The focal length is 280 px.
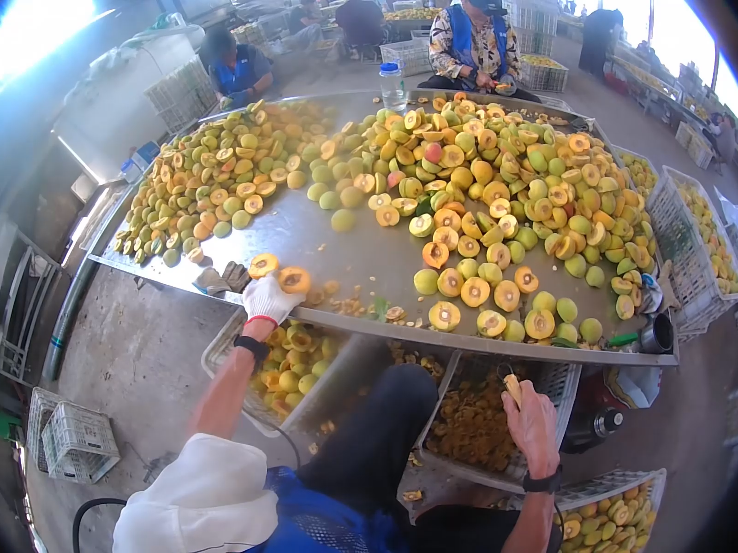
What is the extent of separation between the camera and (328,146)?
866mm

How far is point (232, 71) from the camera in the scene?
1338 millimetres

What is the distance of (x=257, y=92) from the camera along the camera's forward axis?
55.00 inches

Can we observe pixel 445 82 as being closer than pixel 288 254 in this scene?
No

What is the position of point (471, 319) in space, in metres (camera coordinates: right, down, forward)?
(0.209, 0.086, 0.546)

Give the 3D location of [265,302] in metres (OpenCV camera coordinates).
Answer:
(-0.193, 0.048, 0.504)

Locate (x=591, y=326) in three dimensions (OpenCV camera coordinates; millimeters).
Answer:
(527, 116, 506)

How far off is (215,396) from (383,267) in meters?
0.456

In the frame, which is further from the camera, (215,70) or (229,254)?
(215,70)

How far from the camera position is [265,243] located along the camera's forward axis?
764 millimetres

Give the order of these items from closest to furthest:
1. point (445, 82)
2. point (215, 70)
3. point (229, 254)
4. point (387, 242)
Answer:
point (387, 242) < point (229, 254) < point (445, 82) < point (215, 70)

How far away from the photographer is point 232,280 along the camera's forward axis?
0.690m

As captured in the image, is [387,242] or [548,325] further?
[387,242]

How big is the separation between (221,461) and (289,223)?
2.156 ft

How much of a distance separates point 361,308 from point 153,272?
0.758m

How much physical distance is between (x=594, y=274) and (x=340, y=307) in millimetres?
650

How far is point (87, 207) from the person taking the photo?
7.511 feet

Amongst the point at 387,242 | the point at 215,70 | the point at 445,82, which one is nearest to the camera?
the point at 387,242

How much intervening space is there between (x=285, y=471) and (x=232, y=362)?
0.924 ft

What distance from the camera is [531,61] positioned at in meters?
2.129

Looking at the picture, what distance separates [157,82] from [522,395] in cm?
272.7

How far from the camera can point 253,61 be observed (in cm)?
127.1

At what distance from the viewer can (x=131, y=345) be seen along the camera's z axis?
1.102 metres
